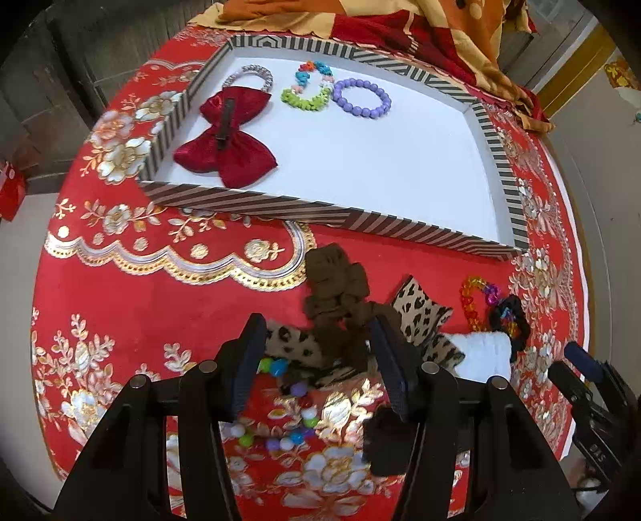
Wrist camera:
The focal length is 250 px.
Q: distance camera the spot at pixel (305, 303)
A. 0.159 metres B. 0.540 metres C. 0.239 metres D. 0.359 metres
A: A
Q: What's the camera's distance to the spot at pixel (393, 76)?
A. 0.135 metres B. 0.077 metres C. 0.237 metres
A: C
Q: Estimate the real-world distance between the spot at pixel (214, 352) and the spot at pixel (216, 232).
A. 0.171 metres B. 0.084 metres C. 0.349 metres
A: B
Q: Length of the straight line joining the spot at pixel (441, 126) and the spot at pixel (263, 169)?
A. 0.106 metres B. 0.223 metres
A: B
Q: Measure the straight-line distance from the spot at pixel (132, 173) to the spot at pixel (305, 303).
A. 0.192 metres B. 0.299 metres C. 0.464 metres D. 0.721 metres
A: A
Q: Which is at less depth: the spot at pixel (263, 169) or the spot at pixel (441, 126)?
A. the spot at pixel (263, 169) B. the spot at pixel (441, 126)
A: A
